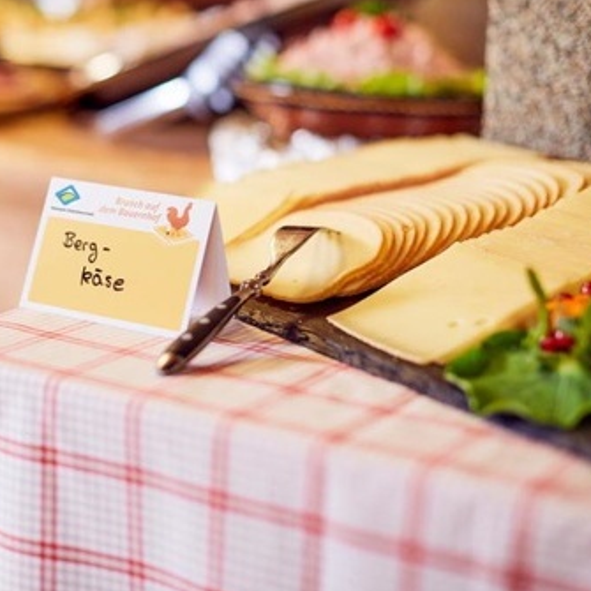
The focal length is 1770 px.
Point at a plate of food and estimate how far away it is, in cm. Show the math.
Pixel: (364, 80)
Edge pixels: (244, 76), (484, 83)
Span in the image = √((484 − 244)² + (83 − 76)²) = 240 px
True span ≈ 23.4 cm
Depth = focal length × true span ÷ span in the image = 1770 × 23.4 ÷ 240 = 172.6 cm
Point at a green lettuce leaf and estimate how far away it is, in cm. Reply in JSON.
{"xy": [530, 381], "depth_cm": 96.3}
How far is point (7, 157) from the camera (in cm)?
188.8
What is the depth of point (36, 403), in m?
1.015
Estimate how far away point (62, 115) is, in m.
2.163
